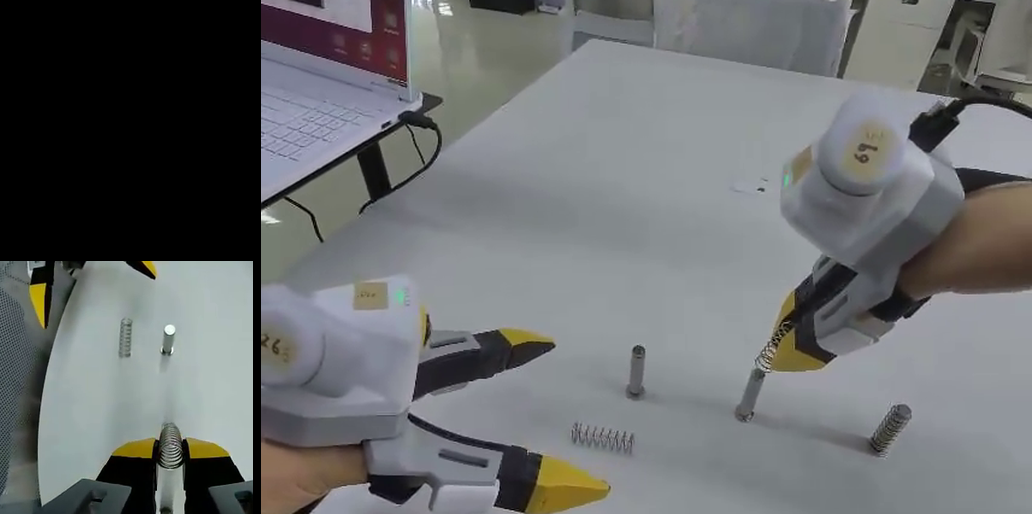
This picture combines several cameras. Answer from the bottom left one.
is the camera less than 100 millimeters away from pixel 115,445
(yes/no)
No
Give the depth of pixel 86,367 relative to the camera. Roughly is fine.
10 inches
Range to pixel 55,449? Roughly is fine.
9 inches
